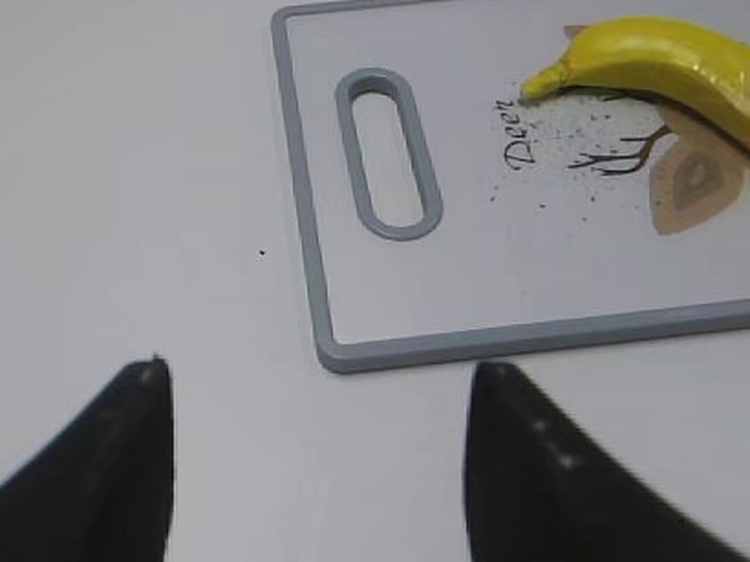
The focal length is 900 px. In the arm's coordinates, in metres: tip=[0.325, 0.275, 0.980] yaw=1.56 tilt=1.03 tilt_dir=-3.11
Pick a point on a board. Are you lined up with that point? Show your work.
Board: pixel (302, 145)
Where the gripper would land if lowered vertically: below the picture
Gap right in the picture ≈ -0.015 m
Gap up in the picture ≈ 0.228 m
Picture right, in the arm's axes = (cos(yaw), sin(yaw)) = (cos(1.56), sin(1.56)) = (0.011, 1.000)
Picture up, in the arm's axes = (-sin(yaw), cos(yaw)) = (-1.000, 0.011)
Move = gap right × picture right + gap up × picture up = -0.015 × (0.011, 1.000) + 0.228 × (-1.000, 0.011) = (-0.228, -0.012) m
Goal = tip + move = (0.325, 0.275) + (-0.228, -0.012) = (0.097, 0.263) m
Distance to move = √((-0.228)² + (-0.012)²) = 0.228 m
Lined up (within 0.02 m)? 0.228 ≥ 0.02, so no
